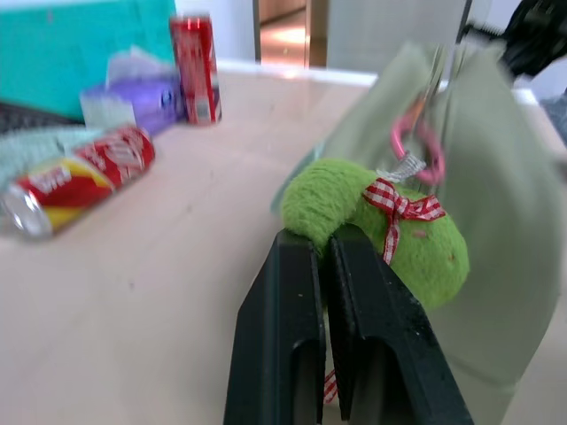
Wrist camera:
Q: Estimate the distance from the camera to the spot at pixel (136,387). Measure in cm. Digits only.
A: 20.0
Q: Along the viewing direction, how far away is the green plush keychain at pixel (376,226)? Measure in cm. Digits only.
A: 9.9
